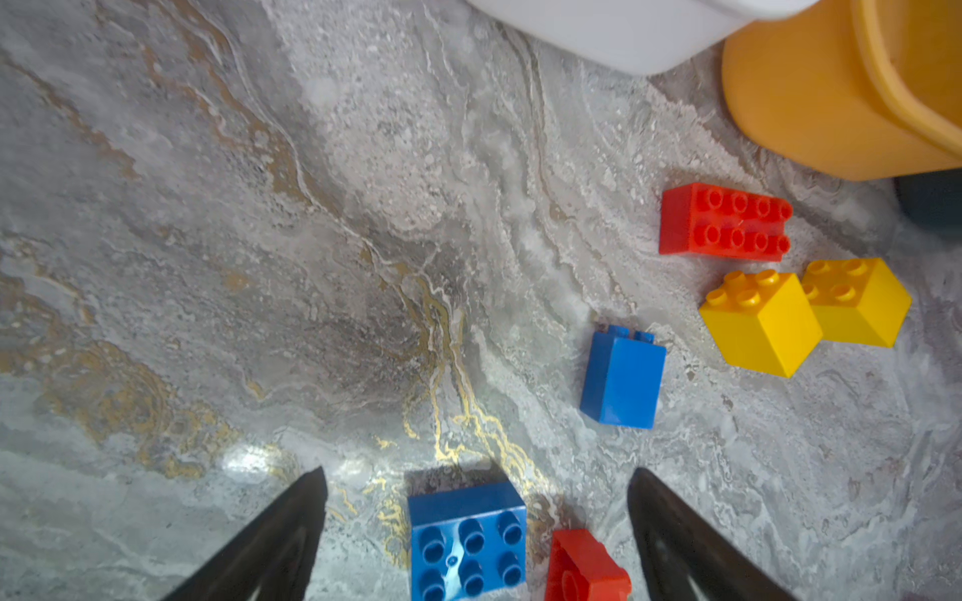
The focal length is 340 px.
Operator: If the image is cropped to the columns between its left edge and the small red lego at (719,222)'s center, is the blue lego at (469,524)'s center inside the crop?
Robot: Yes
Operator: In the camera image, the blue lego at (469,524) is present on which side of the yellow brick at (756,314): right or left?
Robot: Left
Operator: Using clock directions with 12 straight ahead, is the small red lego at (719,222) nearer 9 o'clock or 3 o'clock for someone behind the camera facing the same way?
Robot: 3 o'clock
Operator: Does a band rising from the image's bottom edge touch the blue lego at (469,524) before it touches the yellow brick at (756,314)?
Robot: Yes
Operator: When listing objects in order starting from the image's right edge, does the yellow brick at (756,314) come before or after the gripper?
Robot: Before
